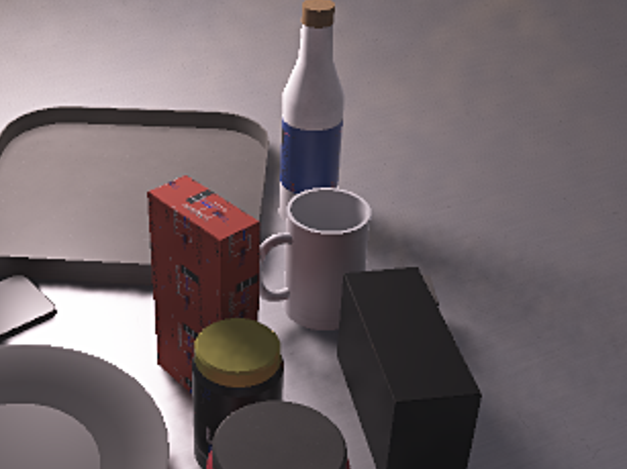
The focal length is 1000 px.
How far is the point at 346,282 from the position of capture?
829 millimetres

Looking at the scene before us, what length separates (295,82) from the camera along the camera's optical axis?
0.97 metres

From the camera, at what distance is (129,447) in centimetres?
76.8

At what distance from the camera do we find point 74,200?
1.07 metres

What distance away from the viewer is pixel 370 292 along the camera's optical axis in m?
0.82

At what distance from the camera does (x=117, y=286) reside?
0.95m

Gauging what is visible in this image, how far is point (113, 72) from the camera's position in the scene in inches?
52.49

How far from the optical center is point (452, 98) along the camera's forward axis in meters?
1.30

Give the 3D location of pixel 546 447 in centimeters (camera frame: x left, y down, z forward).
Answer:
(-18.0, 16.8, 81.4)
